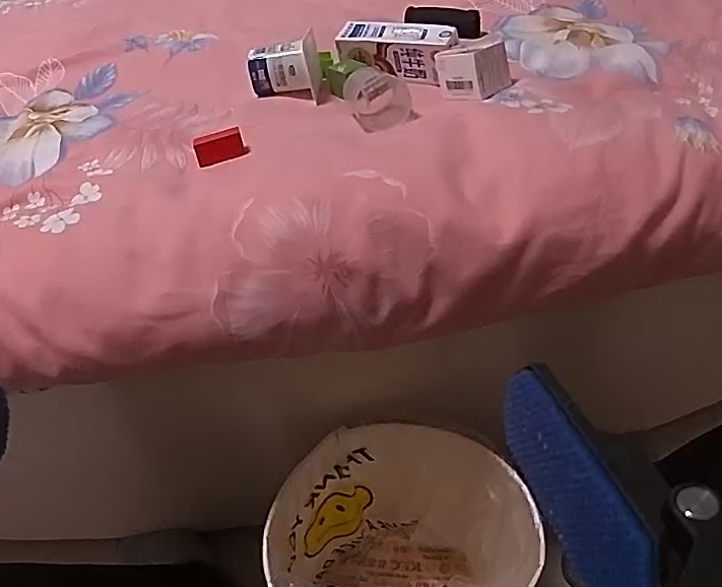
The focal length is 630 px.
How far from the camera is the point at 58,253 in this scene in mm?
401

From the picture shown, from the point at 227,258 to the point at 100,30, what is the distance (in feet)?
1.816

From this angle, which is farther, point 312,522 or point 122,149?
point 312,522

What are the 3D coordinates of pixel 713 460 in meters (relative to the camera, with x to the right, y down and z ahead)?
(0.320, 0.159, 0.483)

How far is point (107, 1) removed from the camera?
2.796ft

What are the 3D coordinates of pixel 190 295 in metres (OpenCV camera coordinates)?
(-0.110, 0.002, 0.394)

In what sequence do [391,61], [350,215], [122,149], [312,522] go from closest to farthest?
[350,215]
[122,149]
[391,61]
[312,522]

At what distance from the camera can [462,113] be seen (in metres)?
0.495

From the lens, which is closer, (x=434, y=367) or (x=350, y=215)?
(x=350, y=215)

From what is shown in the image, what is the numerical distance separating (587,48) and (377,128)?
28.3cm

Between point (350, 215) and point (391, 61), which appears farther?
point (391, 61)

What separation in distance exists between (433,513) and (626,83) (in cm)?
50.3

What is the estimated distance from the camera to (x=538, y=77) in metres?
0.556

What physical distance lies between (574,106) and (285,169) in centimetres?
25.5

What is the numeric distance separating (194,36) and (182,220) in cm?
37.0

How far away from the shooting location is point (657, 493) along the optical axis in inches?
3.23

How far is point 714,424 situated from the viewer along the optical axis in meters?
0.858

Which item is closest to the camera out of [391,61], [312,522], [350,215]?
[350,215]

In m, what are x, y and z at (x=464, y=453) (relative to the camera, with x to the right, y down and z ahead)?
(0.105, 0.158, 0.596)

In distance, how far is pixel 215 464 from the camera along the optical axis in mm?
654

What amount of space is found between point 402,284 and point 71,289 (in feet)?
0.739

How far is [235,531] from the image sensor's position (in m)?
0.785

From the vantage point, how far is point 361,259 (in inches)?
16.17
